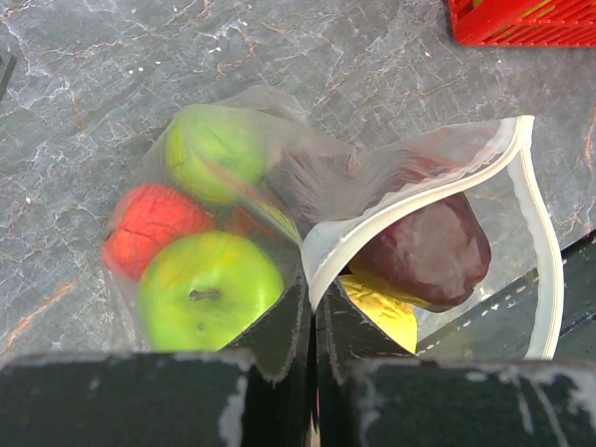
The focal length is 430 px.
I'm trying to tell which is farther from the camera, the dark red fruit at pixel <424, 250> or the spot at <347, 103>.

the spot at <347, 103>

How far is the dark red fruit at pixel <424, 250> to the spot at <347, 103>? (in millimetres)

200 millimetres

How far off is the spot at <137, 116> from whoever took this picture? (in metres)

0.322 metres

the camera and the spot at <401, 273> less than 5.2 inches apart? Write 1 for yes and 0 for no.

0

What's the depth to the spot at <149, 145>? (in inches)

12.7 inches

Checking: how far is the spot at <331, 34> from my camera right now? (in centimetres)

36.4 centimetres

